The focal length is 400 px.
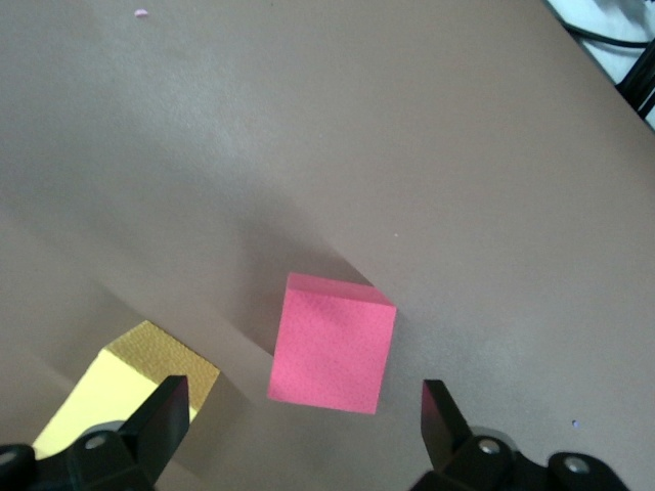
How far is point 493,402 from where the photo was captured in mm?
283

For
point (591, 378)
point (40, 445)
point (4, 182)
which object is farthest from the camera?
point (591, 378)

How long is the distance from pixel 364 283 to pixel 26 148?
0.234 meters

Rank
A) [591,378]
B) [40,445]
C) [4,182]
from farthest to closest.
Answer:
[591,378], [4,182], [40,445]

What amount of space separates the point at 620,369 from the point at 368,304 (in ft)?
0.708

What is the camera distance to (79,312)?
259 mm

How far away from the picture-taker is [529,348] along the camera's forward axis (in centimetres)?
28.2

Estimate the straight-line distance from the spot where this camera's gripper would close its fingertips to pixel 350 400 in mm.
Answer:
57

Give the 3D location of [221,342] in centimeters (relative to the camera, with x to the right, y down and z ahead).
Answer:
(-7.4, 6.2, 26.7)

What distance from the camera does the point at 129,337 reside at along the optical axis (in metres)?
0.229

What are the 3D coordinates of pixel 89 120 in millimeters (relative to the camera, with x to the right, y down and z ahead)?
(-153, -82, 249)

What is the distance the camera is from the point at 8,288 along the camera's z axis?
25.5cm

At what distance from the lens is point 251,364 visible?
269 mm

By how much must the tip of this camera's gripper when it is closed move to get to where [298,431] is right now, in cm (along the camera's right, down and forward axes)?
(-1.2, 6.4, 11.1)

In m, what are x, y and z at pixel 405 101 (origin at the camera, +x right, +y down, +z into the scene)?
(0.050, -0.098, 0.262)

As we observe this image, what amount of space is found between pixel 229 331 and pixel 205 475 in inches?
4.07

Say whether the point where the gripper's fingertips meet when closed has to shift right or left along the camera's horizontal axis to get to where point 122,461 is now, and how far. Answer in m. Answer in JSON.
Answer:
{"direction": "left", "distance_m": 0.040}

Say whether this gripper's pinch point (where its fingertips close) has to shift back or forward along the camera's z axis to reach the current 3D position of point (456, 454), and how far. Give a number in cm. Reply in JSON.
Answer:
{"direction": "back", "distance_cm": 6.1}

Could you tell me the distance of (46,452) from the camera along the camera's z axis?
206mm

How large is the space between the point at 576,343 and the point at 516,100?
0.177 meters

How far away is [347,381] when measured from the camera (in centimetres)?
21.2

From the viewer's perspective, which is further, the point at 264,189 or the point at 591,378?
the point at 591,378

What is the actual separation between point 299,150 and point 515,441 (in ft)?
0.846

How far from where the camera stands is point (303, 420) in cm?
27.5

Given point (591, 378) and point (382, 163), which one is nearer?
point (382, 163)

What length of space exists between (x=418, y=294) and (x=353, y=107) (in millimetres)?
132

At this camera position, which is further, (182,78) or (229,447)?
(229,447)
